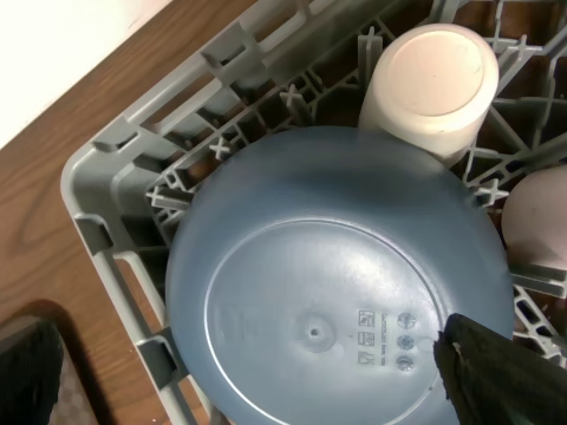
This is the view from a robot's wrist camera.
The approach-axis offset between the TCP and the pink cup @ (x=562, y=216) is 9cm.
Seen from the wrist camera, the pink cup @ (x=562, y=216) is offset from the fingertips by 15cm to the right.
